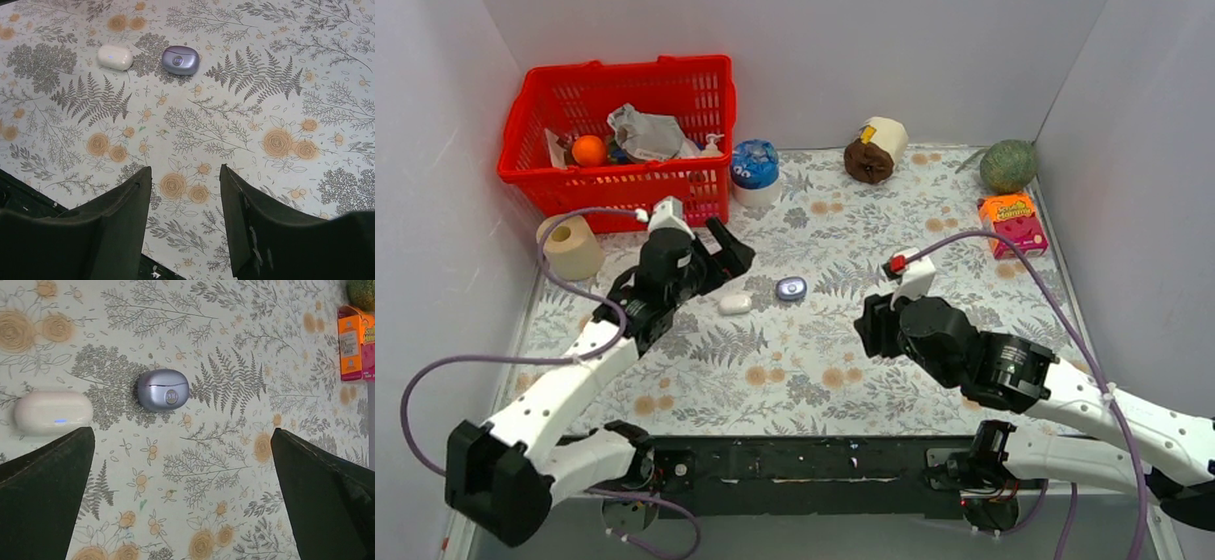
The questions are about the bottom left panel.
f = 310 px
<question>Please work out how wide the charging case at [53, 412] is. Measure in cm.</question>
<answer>3.8 centimetres</answer>
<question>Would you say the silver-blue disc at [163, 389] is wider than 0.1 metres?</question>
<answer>no</answer>
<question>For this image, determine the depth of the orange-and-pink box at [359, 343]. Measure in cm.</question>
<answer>60.6 centimetres</answer>
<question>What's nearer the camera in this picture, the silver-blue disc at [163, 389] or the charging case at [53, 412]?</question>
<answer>the charging case</answer>
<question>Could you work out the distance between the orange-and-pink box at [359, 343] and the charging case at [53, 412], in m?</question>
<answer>0.587 metres</answer>
